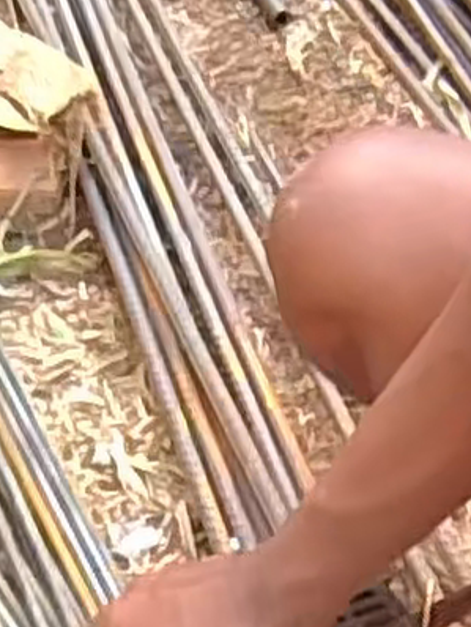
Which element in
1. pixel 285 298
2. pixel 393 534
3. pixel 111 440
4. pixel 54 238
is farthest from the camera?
pixel 54 238

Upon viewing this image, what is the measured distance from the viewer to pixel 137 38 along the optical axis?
1.21 meters

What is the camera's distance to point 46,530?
2.617 ft

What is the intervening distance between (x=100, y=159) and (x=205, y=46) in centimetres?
26.6

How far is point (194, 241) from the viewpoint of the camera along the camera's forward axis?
3.206 ft

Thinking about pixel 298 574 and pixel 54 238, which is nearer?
pixel 298 574

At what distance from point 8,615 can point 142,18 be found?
708mm

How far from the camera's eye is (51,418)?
0.87 m

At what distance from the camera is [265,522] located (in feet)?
2.43

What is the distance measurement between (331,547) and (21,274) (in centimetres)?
55.2

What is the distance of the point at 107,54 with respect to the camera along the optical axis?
46.20 inches

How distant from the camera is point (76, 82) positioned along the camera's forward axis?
1.01m

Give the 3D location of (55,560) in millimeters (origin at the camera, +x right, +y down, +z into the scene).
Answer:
(-116, 161, 778)

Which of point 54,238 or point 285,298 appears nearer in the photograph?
point 285,298

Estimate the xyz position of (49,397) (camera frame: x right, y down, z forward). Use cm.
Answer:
(-13.7, 6.2, 88.0)

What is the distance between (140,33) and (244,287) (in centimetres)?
39.5

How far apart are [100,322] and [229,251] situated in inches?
5.02

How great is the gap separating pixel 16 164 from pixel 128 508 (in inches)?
14.39

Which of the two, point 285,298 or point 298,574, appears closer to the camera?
point 298,574

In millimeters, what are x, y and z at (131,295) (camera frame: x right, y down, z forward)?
(-83, -15, 938)

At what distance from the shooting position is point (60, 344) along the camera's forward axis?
91.6cm

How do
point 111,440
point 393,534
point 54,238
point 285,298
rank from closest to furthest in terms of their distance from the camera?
point 393,534 → point 285,298 → point 111,440 → point 54,238

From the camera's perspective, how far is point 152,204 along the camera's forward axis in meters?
1.00
